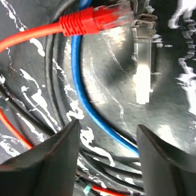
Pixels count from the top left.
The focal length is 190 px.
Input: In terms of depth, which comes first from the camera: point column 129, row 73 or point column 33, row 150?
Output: Point column 33, row 150
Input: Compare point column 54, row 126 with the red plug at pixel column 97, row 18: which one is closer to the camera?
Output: The red plug at pixel column 97, row 18
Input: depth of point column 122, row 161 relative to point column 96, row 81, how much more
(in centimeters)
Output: About 5.3 centimeters
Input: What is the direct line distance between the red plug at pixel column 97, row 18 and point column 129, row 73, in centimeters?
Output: About 4.7 centimeters
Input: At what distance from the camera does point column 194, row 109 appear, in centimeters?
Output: About 13.6 centimeters
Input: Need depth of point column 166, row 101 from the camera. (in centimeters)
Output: About 14.2 centimeters
